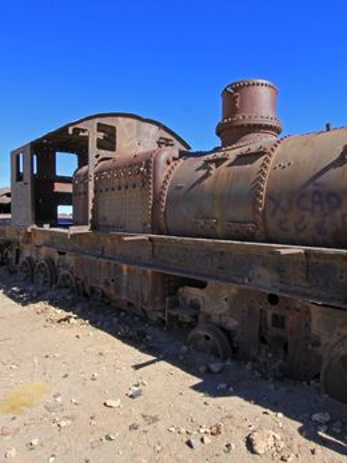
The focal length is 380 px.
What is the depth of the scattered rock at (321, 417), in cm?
368.3
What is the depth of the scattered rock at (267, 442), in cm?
340.2
